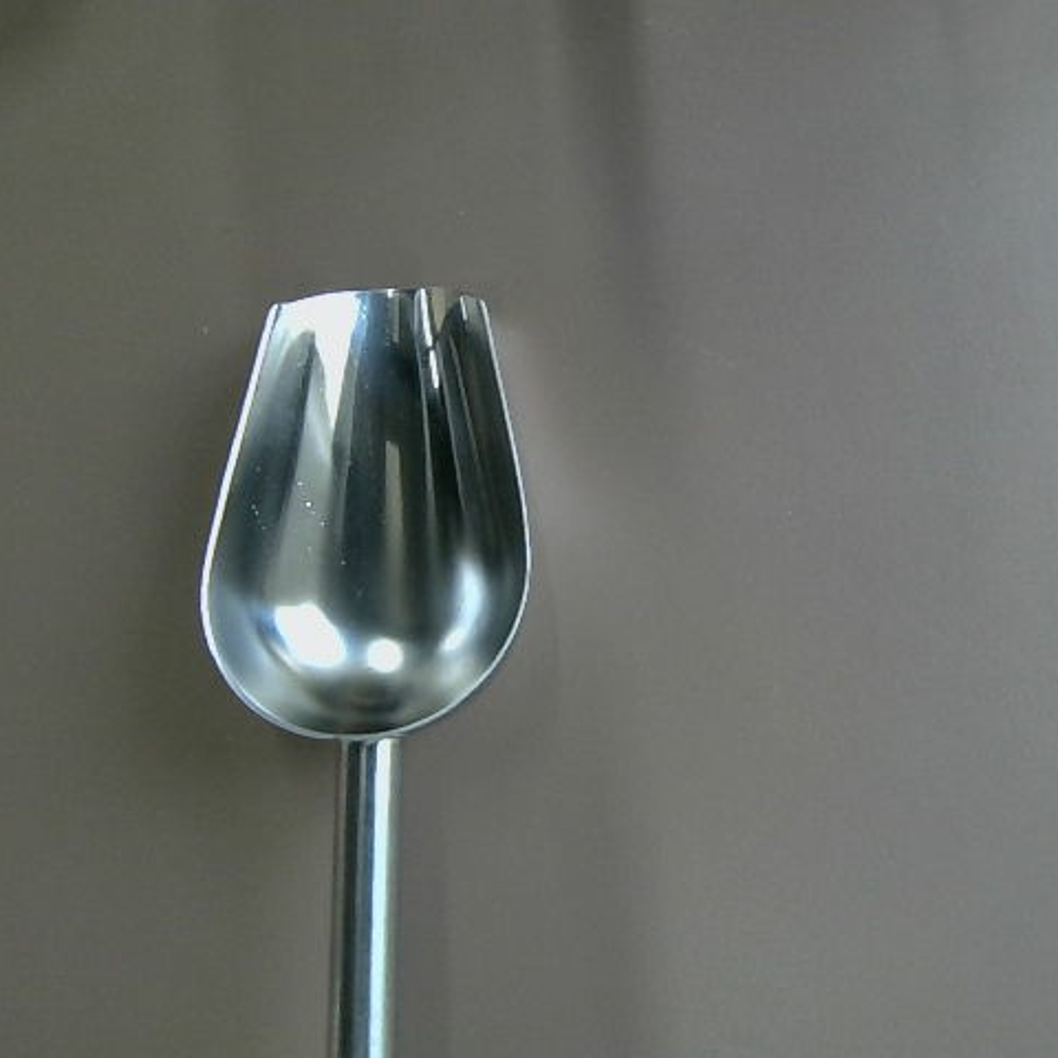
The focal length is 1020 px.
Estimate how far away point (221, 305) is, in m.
0.343
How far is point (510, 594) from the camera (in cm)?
31.4
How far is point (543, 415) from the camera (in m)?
0.335
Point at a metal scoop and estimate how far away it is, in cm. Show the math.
Pixel: (369, 541)
Edge pixels: (204, 630), (472, 693)
Span in pixels = √((472 − 204)² + (693 − 630)²) = 275 px
Physical span ≈ 8.3 cm
Depth = focal length × physical span / span in pixels = 1020 × 8.3 / 275 = 30.8 cm
